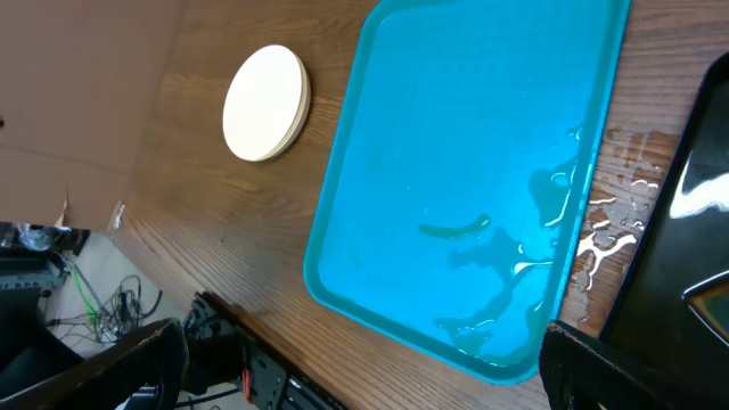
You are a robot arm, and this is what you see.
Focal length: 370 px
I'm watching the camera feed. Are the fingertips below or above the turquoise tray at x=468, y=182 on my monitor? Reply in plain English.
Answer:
In the frame, the fingertips are below the turquoise tray at x=468, y=182.
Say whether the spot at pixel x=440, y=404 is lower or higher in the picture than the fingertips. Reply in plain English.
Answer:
In the picture, the spot at pixel x=440, y=404 appears lower than the fingertips.
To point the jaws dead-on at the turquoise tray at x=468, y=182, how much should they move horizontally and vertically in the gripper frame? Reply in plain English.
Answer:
Go 4.4 inches right and 2.9 inches down.
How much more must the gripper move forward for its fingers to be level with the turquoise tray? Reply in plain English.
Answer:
11.7 inches in the pointing direction.
